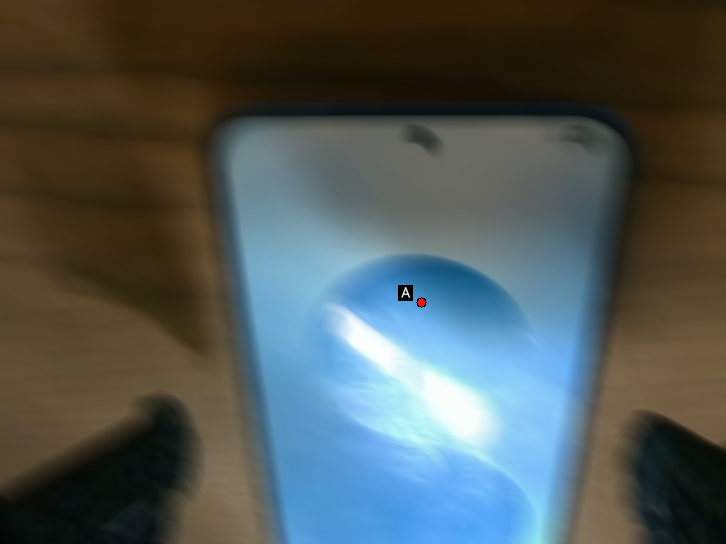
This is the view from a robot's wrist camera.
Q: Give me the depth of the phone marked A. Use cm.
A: 9.7 cm
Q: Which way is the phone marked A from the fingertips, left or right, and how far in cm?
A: right: 0.3 cm
